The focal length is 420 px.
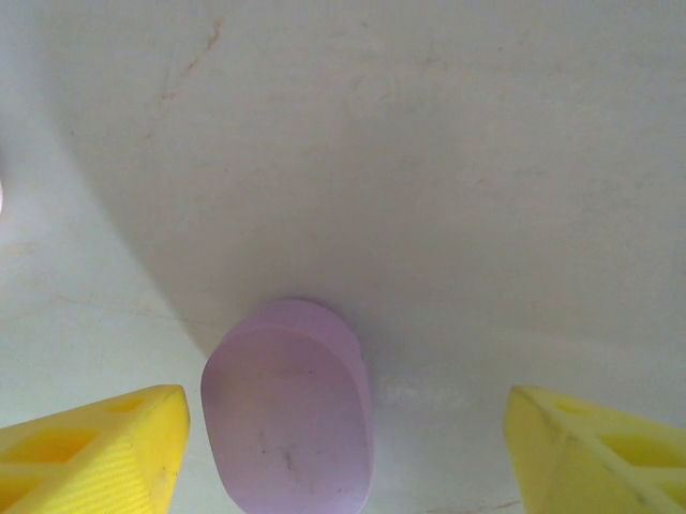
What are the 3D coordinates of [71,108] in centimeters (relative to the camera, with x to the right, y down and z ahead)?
(-7.2, -4.0, 11.2)

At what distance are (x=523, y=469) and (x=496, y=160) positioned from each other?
6.9 centimetres

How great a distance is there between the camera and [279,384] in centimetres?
9.6

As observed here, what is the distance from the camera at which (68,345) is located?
13.2cm

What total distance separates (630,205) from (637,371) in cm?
4.5

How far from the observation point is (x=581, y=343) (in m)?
0.11

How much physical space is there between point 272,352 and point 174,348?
0.05 metres

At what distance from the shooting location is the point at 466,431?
122 mm

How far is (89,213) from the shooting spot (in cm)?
11.9

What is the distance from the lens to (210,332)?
12.4 centimetres

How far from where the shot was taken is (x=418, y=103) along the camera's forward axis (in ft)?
0.33

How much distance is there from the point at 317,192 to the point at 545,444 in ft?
0.25

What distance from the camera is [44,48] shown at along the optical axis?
10.9 centimetres

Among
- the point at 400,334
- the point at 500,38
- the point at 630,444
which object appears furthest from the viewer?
the point at 400,334

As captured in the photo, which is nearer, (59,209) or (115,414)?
(115,414)

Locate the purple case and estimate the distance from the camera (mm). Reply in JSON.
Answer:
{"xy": [287, 418], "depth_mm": 97}

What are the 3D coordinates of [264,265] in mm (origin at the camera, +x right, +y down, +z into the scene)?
(-21, 2, 117)

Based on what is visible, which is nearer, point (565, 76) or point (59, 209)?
point (565, 76)
